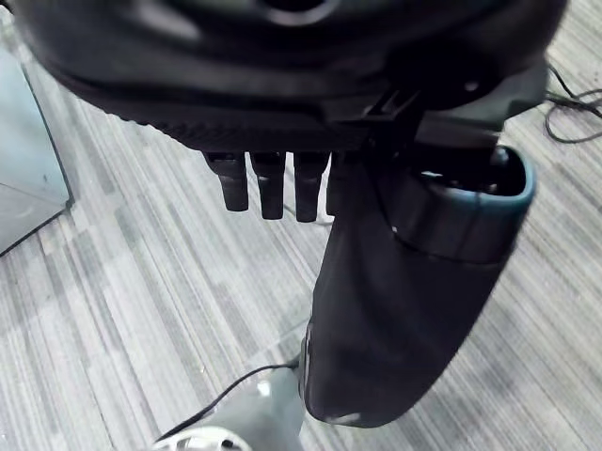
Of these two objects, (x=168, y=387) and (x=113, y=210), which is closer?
(x=168, y=387)

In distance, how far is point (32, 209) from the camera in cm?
72.3

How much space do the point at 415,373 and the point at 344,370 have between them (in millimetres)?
18

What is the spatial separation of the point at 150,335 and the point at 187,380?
0.138 m

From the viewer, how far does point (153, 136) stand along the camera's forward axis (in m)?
0.811

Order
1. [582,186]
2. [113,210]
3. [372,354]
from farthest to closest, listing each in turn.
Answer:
[113,210], [582,186], [372,354]

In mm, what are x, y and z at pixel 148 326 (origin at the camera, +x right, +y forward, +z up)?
(-391, 675, -216)

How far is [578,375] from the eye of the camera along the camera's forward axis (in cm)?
50.9

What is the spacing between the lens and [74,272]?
29.30 inches

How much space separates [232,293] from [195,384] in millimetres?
209

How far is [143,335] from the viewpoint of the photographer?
671 mm

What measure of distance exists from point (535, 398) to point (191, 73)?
0.709m

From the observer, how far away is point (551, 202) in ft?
1.941

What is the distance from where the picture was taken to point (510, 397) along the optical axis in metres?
0.518

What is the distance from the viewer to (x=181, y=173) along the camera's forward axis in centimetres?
76.5

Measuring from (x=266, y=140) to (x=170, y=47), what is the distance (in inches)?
0.97

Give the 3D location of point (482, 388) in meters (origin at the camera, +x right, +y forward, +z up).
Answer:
(0.316, 0.530, -0.287)

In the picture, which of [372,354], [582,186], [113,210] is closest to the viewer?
[372,354]

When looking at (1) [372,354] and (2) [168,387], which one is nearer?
(1) [372,354]

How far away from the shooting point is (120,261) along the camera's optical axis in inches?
28.73

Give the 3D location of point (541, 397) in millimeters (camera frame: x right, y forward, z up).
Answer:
(415, 511, -296)

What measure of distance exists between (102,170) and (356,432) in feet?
3.040

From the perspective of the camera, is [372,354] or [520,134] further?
[520,134]
